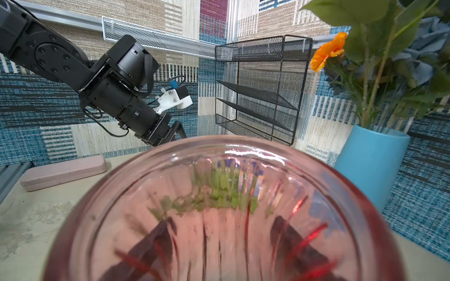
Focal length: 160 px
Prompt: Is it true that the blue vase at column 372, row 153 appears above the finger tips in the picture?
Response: yes

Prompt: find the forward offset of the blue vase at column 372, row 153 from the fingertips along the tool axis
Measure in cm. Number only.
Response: 15

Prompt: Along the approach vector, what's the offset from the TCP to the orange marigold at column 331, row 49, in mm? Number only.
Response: 260

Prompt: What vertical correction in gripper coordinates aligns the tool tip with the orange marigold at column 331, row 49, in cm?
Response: 9 up

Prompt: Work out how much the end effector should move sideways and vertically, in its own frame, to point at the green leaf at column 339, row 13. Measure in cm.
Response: 15 right, 13 up

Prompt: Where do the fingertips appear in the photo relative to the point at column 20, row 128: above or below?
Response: below

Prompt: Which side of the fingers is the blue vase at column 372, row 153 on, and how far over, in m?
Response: 0.25 right

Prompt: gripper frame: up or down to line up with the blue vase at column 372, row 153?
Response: down

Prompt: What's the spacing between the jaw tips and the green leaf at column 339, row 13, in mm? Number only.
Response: 268

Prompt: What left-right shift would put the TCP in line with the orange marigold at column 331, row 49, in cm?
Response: 20 right

